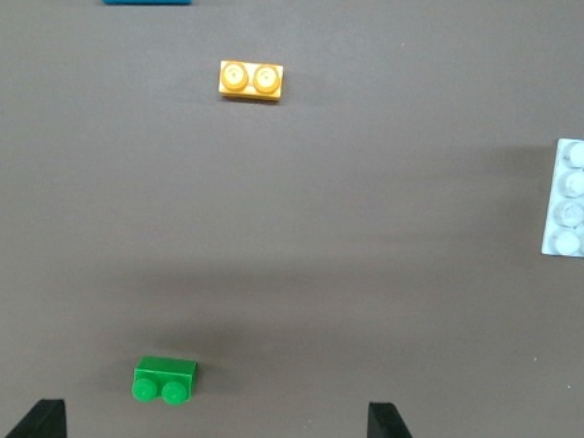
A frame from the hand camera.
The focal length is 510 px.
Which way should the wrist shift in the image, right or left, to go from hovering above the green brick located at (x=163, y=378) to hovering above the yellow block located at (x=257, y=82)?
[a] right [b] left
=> a
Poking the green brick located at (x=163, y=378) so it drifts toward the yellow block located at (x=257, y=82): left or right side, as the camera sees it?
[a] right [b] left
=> b
